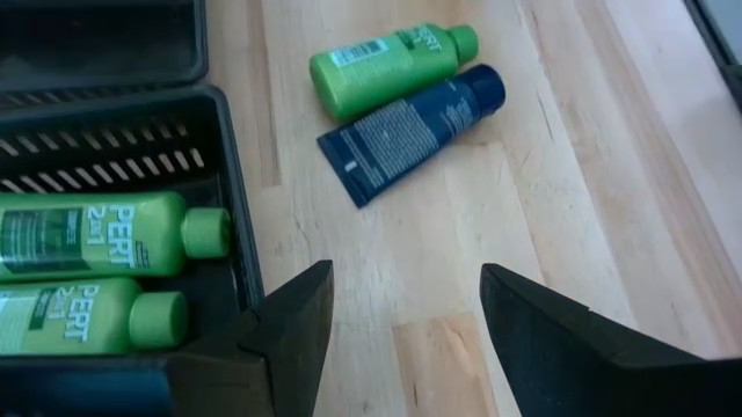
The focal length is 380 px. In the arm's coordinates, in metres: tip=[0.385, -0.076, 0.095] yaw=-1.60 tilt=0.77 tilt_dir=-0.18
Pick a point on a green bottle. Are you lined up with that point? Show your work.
Green bottle: pixel (388, 64)
Where the gripper would land if it went straight down: (371, 318)
Error right in the image ~ 0.004 m
Error up in the image ~ 0.128 m
Image right, in the arm's axes = (cos(yaw), sin(yaw)) = (cos(-1.60), sin(-1.60)) = (-0.029, -1.000)
Image up, in the arm's axes = (-sin(yaw), cos(yaw)) = (1.000, -0.029)
Move = error right * image right + error up * image up = 0.004 * (-0.029, -1.000) + 0.128 * (1.000, -0.029) = (0.128, -0.008) m
Goal = tip + move = (0.385, -0.076) + (0.128, -0.008) = (0.513, -0.084) m
Distance to move = sqrt(0.128**2 + (-0.008)**2) = 0.128 m
Lined up (within 0.02 m)? 0.128 >= 0.02, so no
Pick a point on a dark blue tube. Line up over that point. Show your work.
Dark blue tube: pixel (412, 127)
Where the gripper would land if it went straight down: (371, 318)
Error right in the image ~ 0.019 m
Error up in the image ~ 0.099 m
Image right, in the arm's axes = (cos(yaw), sin(yaw)) = (cos(-1.60), sin(-1.60)) = (-0.029, -1.000)
Image up, in the arm's axes = (-sin(yaw), cos(yaw)) = (1.000, -0.029)
Move = error right * image right + error up * image up = 0.019 * (-0.029, -1.000) + 0.099 * (1.000, -0.029) = (0.098, -0.022) m
Goal = tip + move = (0.385, -0.076) + (0.098, -0.022) = (0.483, -0.098) m
Distance to move = sqrt(0.098**2 + (-0.022)**2) = 0.100 m
Lined up before the move (within 0.02 m)? 0.100 >= 0.02, so no
